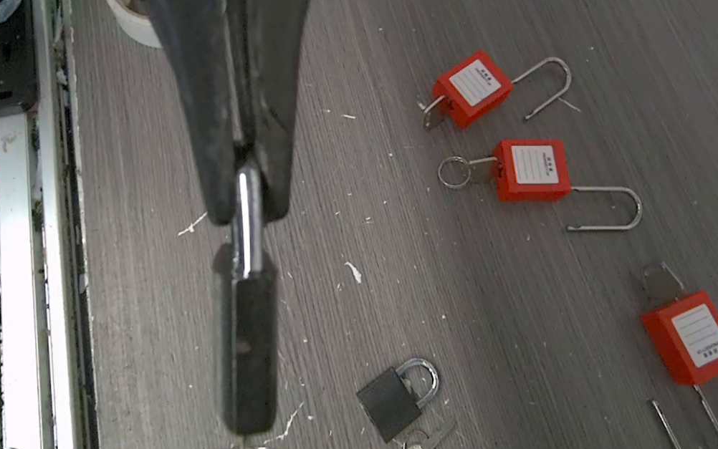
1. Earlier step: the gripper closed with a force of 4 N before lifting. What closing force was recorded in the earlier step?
4 N
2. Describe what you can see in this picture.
A black gripper holds a dark padlock by its shackle above a grey wood-grain surface, where another dark padlock and three red padlocks with white labels are lying.
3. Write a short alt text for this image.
A gripper holding a dark padlock over a grey surface with red and dark padlocks on it.
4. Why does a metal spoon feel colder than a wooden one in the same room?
Metal conducts heat away from your hand faster than wood does.
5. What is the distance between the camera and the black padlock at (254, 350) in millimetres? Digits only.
87
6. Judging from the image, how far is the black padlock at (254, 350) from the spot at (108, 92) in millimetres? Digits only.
340
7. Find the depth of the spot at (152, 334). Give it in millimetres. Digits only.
310
